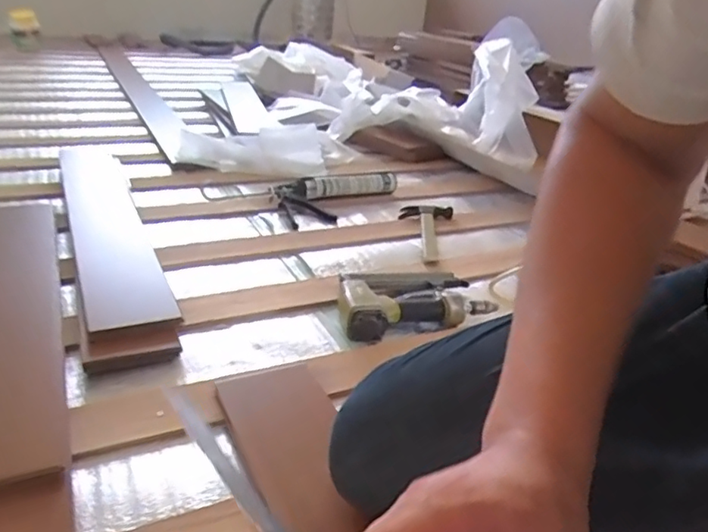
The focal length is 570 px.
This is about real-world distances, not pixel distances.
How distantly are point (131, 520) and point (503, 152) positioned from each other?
1498 mm

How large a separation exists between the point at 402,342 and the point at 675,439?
506 millimetres

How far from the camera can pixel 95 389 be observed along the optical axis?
28.12 inches

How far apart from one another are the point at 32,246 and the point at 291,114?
1327 mm

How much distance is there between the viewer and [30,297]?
996mm

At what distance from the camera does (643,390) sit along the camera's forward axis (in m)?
0.423

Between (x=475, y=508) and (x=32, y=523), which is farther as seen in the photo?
(x=32, y=523)

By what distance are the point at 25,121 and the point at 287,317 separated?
1537 mm

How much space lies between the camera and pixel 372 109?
2.048 metres

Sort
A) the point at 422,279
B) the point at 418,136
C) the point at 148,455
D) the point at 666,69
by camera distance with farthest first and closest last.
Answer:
1. the point at 418,136
2. the point at 422,279
3. the point at 148,455
4. the point at 666,69

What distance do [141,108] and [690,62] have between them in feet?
7.446

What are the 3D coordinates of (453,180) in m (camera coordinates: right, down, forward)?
(0.289, -0.247, 1.670)

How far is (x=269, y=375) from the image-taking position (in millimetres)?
765

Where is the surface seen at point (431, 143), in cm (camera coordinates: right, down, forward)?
(24.6, -39.1, 184.0)

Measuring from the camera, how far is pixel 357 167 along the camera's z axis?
1.655m

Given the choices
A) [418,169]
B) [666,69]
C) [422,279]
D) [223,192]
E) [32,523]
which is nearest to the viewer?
[666,69]

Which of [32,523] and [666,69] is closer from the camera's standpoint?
[666,69]

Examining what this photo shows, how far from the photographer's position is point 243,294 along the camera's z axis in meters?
0.963

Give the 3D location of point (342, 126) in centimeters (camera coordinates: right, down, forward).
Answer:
(-4.0, -47.5, 195.5)

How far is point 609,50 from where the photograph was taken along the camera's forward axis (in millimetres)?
357

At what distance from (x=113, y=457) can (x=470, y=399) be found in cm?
40.2

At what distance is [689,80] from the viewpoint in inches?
12.75
